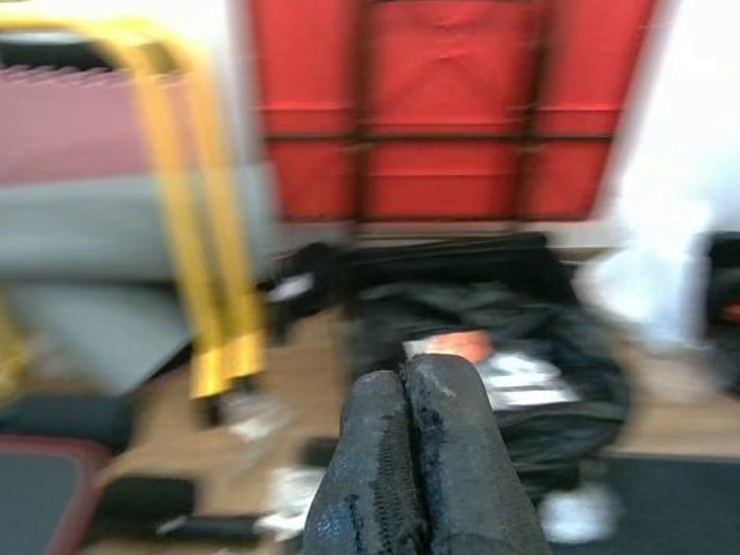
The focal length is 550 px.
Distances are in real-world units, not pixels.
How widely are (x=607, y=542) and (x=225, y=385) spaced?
76.3cm

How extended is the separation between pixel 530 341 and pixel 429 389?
103.8 centimetres

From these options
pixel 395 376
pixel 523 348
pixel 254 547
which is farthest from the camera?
pixel 523 348

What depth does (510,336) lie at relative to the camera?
1.041m

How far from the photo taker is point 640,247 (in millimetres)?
1285

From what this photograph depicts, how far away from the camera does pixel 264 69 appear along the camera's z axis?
1149 millimetres

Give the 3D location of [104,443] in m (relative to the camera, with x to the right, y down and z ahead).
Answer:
(-0.262, 0.165, 0.539)

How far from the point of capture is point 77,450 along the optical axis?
20.48 inches

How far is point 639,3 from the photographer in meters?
1.093

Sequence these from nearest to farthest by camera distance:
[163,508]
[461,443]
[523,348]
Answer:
[461,443]
[163,508]
[523,348]

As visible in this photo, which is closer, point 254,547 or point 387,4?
point 254,547

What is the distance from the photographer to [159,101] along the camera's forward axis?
0.907m

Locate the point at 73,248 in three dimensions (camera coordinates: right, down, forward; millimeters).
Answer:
(-550, -53, 1023)

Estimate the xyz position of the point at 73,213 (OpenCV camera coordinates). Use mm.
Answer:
(-556, -120, 1036)

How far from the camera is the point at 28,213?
101.8 centimetres

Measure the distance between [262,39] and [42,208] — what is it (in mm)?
533

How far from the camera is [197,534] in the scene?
2.911 feet

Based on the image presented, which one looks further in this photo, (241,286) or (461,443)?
(241,286)

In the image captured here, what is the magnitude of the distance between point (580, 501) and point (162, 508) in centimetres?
66.3

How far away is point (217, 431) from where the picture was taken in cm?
108.6

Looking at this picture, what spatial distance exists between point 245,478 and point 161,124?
0.641m

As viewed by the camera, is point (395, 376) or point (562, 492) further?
point (562, 492)
